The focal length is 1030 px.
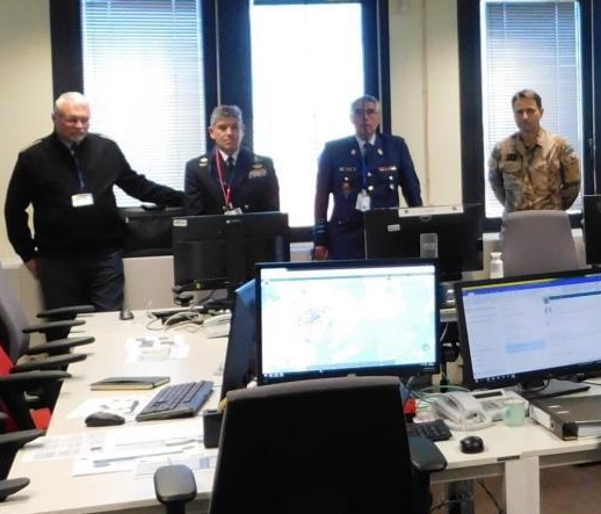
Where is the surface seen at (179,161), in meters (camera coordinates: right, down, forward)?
(-0.87, -0.69, 7.80)

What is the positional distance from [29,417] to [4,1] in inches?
184

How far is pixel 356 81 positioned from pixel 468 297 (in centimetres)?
526

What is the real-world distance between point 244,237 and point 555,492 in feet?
6.17

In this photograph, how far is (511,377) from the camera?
2978 millimetres

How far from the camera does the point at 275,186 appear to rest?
22.4 ft

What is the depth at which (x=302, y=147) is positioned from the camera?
7.95m

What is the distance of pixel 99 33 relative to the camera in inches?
304

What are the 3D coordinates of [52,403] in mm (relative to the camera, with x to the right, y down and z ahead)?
(-932, 559, 3985)

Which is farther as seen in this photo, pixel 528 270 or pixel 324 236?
pixel 324 236

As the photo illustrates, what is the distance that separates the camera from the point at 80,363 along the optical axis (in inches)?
165

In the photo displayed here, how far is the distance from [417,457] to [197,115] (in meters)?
5.79

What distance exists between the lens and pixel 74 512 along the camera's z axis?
7.31 ft

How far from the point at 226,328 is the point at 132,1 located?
12.9 ft

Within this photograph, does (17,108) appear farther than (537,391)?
Yes

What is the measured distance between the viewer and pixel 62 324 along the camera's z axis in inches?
191

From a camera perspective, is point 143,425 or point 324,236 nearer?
point 143,425

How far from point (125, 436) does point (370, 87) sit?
18.2ft

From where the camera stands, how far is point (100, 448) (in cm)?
271

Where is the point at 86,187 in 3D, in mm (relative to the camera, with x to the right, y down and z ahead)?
(-1234, -393, 6243)

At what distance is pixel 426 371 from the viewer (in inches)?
122

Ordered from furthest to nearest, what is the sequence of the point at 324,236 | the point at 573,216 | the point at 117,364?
the point at 573,216 → the point at 324,236 → the point at 117,364

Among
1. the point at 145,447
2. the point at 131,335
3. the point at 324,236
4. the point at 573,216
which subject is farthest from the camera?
the point at 573,216
